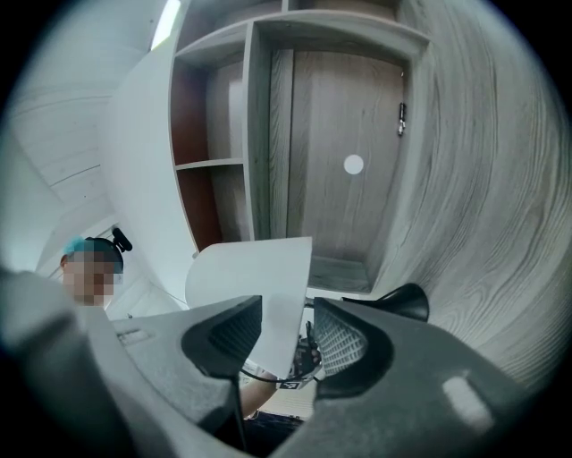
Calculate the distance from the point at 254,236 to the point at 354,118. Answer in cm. 37
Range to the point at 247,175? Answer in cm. 24
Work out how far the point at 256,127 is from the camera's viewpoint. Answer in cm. 23
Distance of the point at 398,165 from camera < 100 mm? no
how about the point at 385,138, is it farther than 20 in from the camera no
